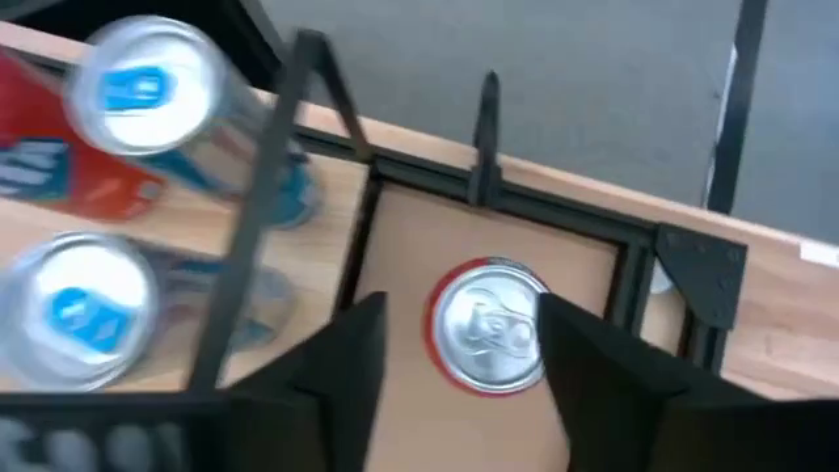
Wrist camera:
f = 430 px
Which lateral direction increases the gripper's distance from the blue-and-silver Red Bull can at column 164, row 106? Right.
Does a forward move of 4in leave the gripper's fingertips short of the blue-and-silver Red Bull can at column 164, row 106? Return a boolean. False
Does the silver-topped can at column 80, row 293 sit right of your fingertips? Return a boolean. False
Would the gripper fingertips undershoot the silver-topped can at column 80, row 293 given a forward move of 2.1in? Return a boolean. False
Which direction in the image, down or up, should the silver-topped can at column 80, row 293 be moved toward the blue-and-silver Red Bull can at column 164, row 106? Up.
